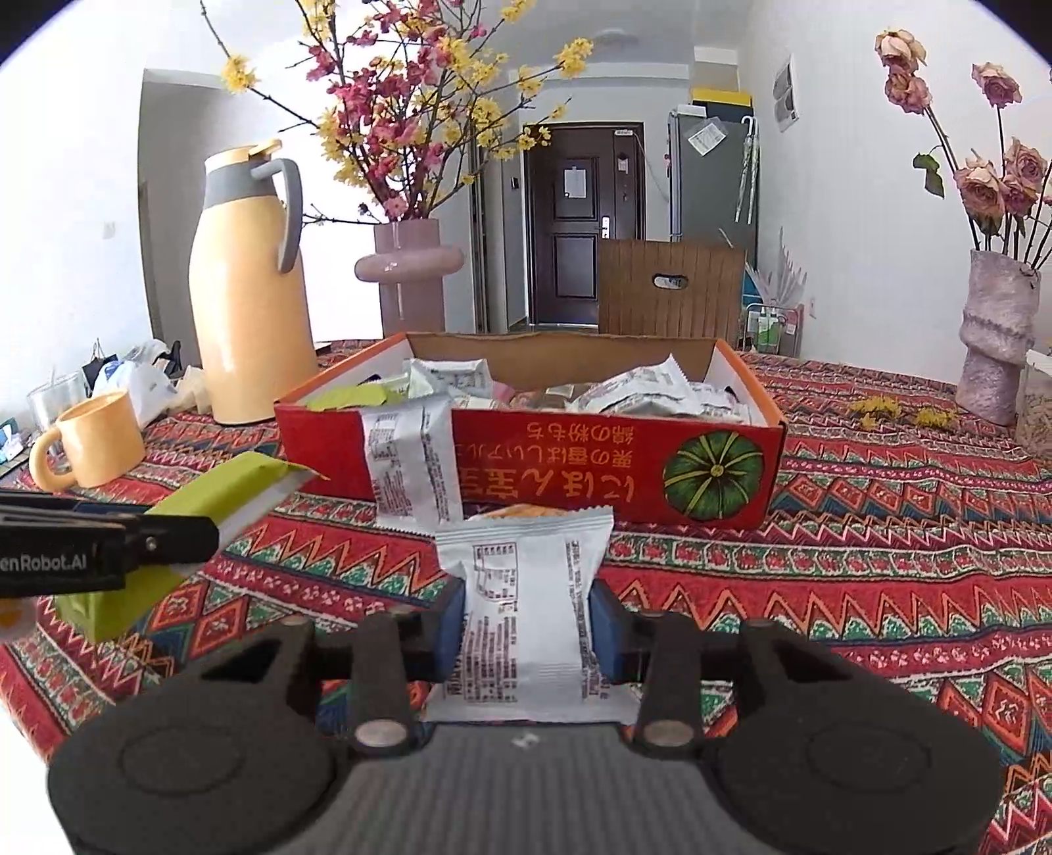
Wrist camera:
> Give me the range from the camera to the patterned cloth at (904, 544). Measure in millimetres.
246
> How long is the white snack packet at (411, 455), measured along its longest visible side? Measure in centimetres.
8
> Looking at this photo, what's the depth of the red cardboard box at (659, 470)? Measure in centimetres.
27
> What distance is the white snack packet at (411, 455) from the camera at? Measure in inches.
10
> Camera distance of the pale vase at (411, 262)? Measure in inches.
22
